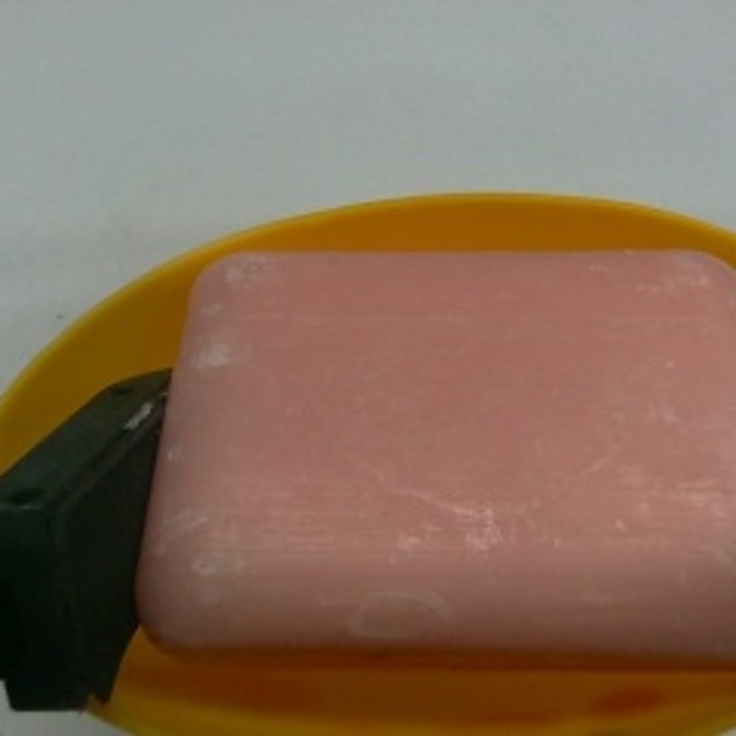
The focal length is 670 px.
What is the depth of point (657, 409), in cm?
7.3
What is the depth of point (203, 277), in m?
0.08
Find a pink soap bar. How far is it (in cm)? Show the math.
Position in the image: (479, 467)
Edge pixels: (483, 652), (491, 254)
Size in the image = sqrt((491 - 483)^2 + (652 - 254)^2) = 398 px
Real size: about 4.5 cm
Depth = focal length * real size / size in the image = 670 * 4.5 / 398 = 7.6 cm
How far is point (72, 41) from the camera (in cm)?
18.0
